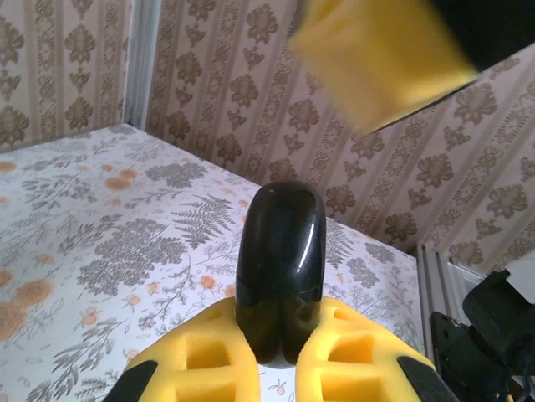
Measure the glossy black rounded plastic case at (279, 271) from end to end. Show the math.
True size ~ 4.2 cm
Edges: (272, 360), (288, 180)
Apparent size = sqrt((288 - 272)**2 + (360 - 180)**2) = 181 px
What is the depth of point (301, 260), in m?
0.069
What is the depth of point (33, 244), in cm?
38.8
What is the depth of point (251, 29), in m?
0.648
